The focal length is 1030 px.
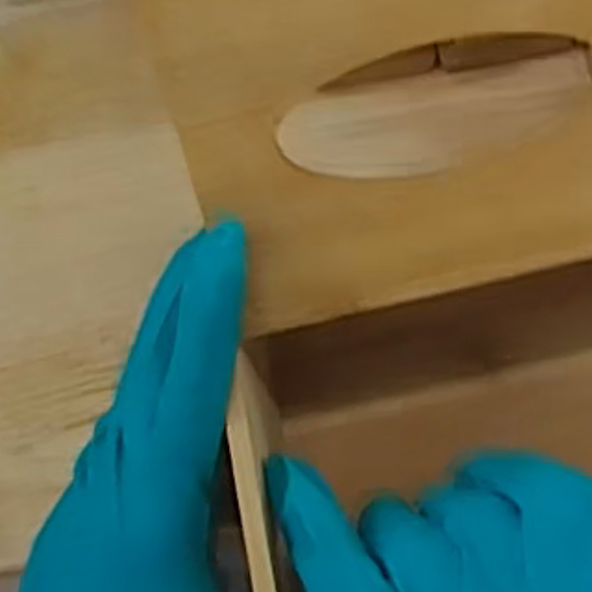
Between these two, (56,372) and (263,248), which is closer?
(263,248)

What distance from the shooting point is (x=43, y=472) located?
39.0cm

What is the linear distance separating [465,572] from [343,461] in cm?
10.8

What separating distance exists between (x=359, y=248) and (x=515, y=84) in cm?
14.4

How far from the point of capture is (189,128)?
0.929ft

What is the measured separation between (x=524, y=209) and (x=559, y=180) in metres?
0.013

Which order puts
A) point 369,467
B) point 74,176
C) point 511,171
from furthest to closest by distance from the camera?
point 74,176 > point 369,467 > point 511,171

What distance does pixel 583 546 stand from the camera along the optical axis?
9.87 inches

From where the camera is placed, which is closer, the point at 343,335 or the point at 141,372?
the point at 141,372

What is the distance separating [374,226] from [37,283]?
0.163m

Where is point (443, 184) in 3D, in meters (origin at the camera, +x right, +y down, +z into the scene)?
(0.043, -0.033, 0.298)

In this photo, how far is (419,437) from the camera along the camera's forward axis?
368 mm

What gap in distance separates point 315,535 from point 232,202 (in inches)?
3.66

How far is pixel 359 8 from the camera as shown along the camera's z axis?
0.271 meters

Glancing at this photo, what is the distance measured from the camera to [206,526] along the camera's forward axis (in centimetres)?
30.3

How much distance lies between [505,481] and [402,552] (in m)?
0.035

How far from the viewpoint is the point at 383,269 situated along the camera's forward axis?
11.98 inches

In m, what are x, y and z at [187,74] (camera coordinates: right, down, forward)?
(-0.029, -0.059, 0.277)

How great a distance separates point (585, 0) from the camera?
0.268 metres

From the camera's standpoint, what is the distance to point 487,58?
40.7cm

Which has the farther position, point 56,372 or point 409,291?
point 56,372

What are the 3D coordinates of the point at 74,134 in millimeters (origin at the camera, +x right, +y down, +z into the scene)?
(-89, -66, 428)

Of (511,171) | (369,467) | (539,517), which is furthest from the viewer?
(369,467)
